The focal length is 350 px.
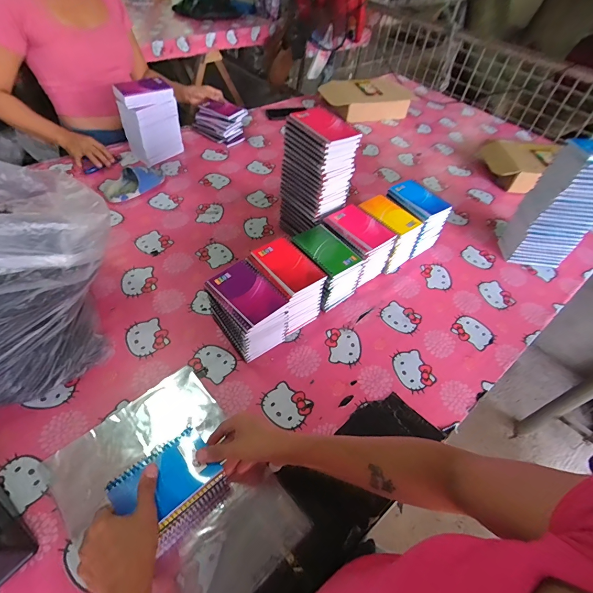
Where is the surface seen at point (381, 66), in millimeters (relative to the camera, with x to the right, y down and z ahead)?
(471, -1283, 1924)

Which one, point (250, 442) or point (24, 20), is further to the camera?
point (24, 20)

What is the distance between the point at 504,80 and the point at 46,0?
1.794m

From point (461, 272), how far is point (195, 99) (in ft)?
3.405

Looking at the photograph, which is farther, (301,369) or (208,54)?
(208,54)

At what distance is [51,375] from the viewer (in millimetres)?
574

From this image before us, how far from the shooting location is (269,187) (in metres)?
1.052

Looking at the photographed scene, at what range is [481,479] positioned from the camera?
0.382 meters

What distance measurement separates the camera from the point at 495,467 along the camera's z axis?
383 mm

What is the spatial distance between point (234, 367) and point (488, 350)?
0.533m

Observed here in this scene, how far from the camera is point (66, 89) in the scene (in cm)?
105.8

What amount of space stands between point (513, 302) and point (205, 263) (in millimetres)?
759

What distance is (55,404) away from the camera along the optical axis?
58.4 centimetres

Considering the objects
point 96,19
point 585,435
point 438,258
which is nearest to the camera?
point 438,258

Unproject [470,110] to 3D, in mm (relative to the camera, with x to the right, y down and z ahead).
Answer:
(814, -870, 1613)

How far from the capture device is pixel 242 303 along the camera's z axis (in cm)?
58.5

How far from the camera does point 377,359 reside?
692 mm

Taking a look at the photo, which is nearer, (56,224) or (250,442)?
(250,442)

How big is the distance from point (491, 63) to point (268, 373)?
70.18 inches

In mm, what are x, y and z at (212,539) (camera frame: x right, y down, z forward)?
(-117, 339, 482)

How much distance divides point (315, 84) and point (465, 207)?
5.422 feet

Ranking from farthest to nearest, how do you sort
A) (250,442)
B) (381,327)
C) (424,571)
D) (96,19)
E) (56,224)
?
(96,19)
(381,327)
(56,224)
(250,442)
(424,571)

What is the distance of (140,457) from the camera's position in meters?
0.548
